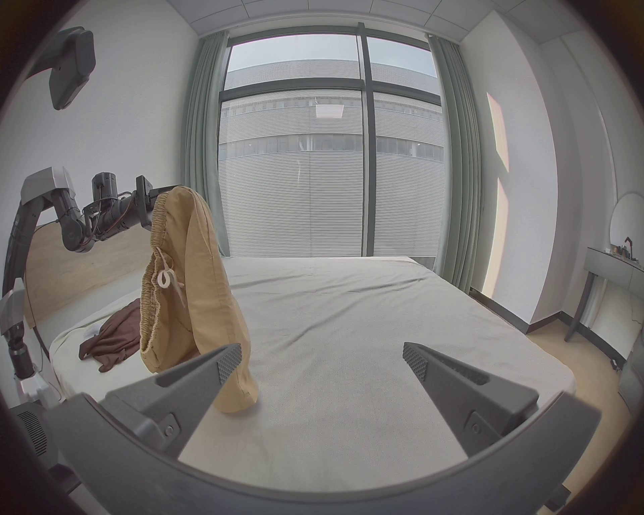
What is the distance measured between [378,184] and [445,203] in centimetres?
64.8

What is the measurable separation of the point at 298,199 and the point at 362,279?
0.95 metres

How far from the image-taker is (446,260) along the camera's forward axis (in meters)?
1.42

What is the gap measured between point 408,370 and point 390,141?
1639 mm

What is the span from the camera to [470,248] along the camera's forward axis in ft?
4.38

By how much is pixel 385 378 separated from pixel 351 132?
176.8cm

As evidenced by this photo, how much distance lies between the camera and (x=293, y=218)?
1.55m

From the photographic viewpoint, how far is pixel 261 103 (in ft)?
4.16

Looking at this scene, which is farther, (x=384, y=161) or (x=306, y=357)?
(x=384, y=161)

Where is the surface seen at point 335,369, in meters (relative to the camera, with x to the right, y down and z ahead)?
(0.036, 0.286, 0.400)

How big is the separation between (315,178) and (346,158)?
34.2cm

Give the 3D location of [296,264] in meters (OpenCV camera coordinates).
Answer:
(-0.189, 0.043, 1.302)

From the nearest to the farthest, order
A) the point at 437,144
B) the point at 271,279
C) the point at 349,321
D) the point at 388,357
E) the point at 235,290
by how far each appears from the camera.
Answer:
the point at 388,357
the point at 349,321
the point at 235,290
the point at 271,279
the point at 437,144

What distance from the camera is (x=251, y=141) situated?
1364 mm

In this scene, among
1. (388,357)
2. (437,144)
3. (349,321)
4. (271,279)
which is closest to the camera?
(388,357)

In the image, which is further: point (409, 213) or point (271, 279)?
point (409, 213)

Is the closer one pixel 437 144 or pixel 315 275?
pixel 315 275

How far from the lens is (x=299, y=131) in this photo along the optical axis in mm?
1360

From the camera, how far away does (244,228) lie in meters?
1.55

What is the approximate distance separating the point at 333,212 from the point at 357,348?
128.1 cm

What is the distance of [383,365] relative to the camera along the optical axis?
0.40 meters

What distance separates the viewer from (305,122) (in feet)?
4.39

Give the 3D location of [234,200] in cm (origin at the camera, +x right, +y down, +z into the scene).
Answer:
(-82.5, -54.6, 148.9)
